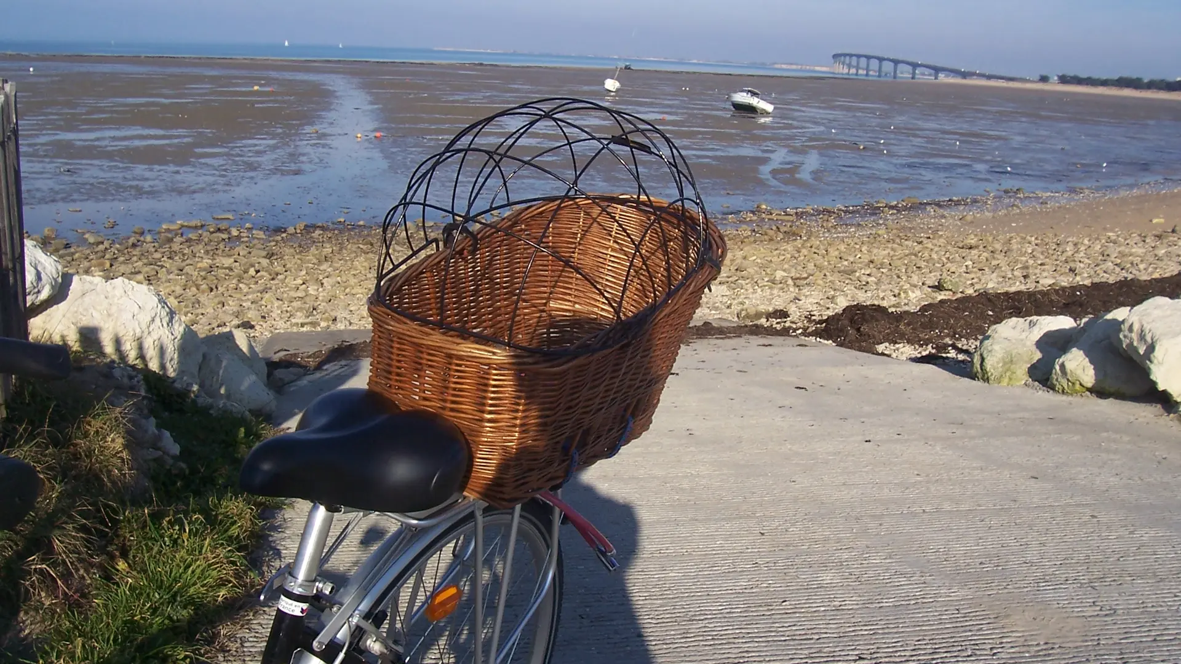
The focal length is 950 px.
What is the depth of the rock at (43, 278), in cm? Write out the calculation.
Edge pixels: (29, 239), (32, 308)
Real size ≈ 32.0 cm
Size in the image = √((32 − 29)² + (308 − 239)²) = 69 px
Distance from the camera = focal length × real size / size in the image = 950 × 32.0 / 69 = 440.6 cm
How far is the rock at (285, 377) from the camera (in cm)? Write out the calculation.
Edge pixels: (269, 387), (306, 368)
Real size ≈ 26.2 cm
Size in the image = √((306 − 269)² + (387 − 368)²) = 42 px
Distance from the camera = focal length × real size / size in the image = 950 × 26.2 / 42 = 592.6 cm
